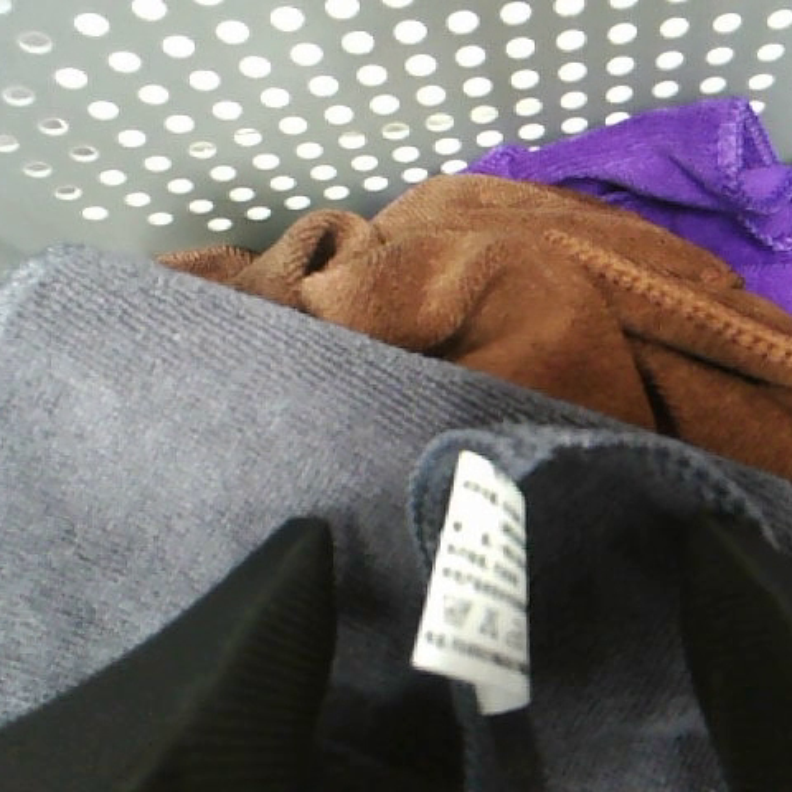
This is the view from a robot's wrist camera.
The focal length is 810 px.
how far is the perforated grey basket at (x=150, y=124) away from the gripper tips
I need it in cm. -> 11
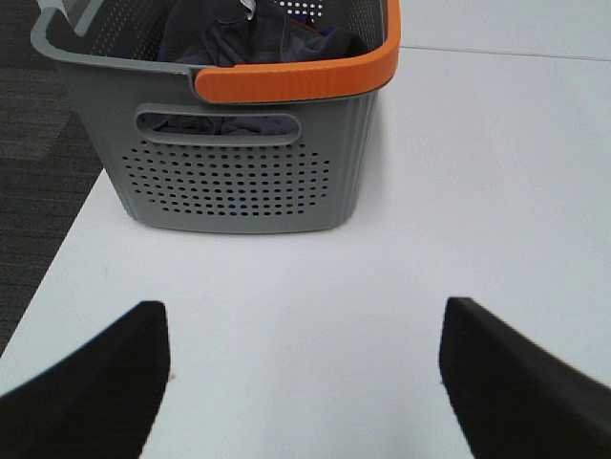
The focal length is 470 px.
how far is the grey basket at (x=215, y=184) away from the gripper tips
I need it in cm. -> 29
